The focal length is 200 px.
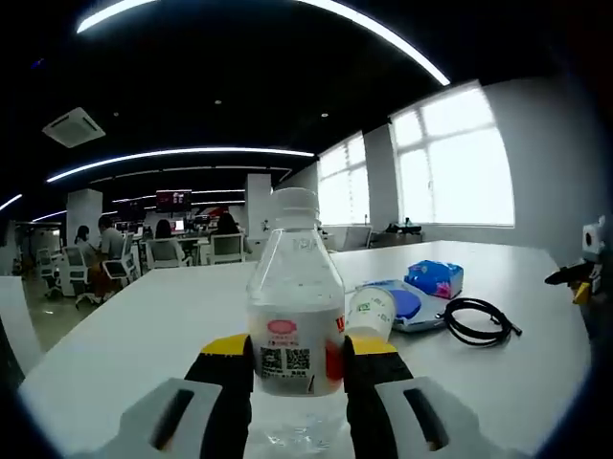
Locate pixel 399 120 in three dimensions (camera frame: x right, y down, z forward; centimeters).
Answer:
(147.6, -187.2, 252.8)

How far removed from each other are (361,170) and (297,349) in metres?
3.801

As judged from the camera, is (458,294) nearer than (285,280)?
No

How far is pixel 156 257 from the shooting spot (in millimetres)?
2107

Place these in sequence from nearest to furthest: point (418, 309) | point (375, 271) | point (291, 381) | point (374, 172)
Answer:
point (291, 381) → point (418, 309) → point (375, 271) → point (374, 172)

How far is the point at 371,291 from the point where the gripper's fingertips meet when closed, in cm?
17.2

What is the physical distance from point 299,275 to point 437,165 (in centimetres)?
279.1

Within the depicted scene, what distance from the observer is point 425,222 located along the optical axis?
2364mm

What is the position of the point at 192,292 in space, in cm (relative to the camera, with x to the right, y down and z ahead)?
(-31.8, 14.7, 49.3)

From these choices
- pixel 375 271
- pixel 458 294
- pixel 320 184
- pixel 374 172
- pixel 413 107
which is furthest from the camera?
pixel 320 184

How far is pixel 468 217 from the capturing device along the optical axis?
1.744 m

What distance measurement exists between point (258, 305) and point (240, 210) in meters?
5.414

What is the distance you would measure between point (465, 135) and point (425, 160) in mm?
723

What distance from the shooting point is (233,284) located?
0.581m

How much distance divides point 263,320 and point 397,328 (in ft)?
0.870

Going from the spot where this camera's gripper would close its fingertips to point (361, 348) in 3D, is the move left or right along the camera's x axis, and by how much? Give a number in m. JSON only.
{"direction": "right", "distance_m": 0.030}

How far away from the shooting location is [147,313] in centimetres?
32.5

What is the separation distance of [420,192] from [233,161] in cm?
419.5

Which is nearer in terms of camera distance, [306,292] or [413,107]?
[306,292]

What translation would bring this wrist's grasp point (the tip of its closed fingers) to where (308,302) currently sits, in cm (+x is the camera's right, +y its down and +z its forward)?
(0.4, -2.3, -3.8)

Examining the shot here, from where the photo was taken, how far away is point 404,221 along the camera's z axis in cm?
272.5

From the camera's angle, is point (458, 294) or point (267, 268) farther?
point (458, 294)

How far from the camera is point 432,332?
9.86 inches

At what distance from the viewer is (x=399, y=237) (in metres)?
2.399

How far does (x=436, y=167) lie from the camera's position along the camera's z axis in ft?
6.909

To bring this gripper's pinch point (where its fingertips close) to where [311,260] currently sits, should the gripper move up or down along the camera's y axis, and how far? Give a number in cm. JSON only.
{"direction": "up", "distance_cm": 4.0}

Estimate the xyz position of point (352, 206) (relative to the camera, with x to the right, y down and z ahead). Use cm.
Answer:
(90.9, -65.4, 381.5)
